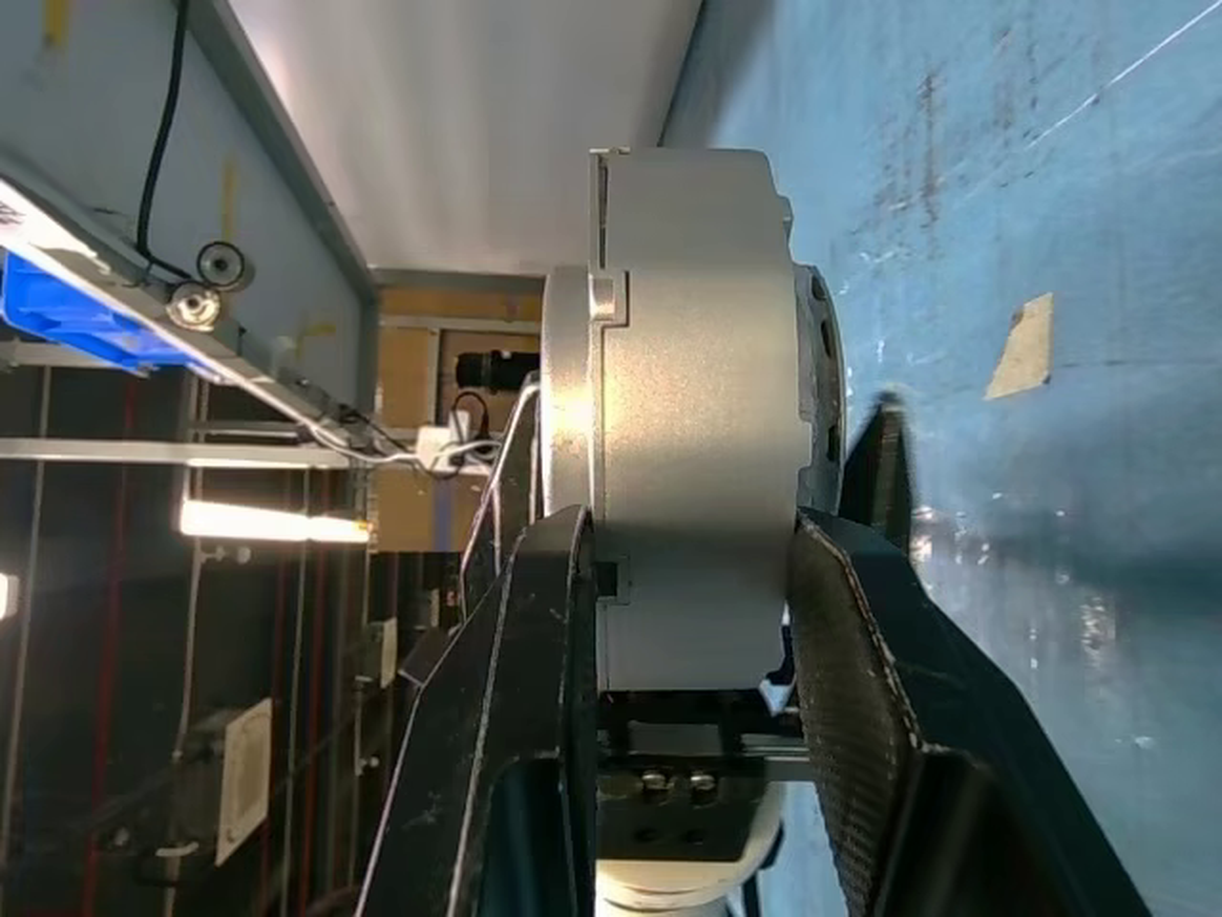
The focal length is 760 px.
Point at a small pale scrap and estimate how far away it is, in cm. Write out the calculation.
Location: (1024, 367)
Endpoints: (1014, 392), (1051, 296)
Apparent size = sqrt((1051 - 1014)^2 + (392 - 296)^2) = 103 px
True size ≈ 2.7 cm
Depth = focal length * true size / apparent size = 760 * 2.7 / 103 = 19.9 cm
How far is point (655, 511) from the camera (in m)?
0.10
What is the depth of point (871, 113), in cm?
30.3
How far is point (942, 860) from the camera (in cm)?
6.2
